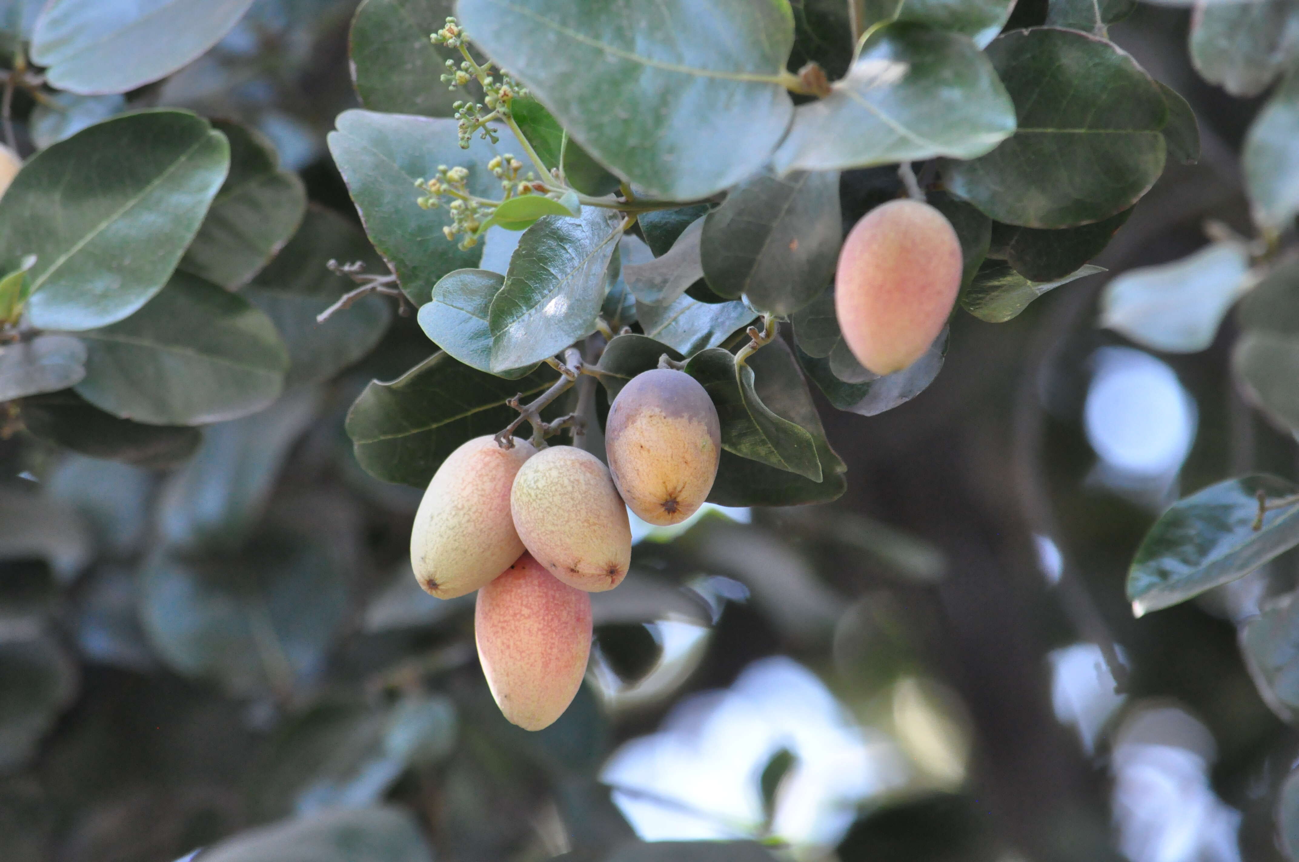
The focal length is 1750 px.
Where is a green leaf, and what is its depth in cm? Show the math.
Location: (903, 106)
Edges: (776, 153), (997, 78)
Size in pixels = sqrt((997 - 776)^2 + (153 - 78)^2) = 233 px
Actual size ≈ 3.3 cm
Depth = focal length * actual size / size in pixels = 1750 * 3.3 / 233 = 24.8 cm
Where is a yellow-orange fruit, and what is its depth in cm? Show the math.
Location: (531, 643)
Edges: (526, 553), (538, 730)
Size in pixels = sqrt((538 - 526)^2 + (730 - 553)^2) = 177 px
Actual size ≈ 3.0 cm
Depth = focal length * actual size / size in pixels = 1750 * 3.0 / 177 = 29.7 cm
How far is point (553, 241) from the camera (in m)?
0.290
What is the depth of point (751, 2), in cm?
26.2
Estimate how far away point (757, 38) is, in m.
0.261
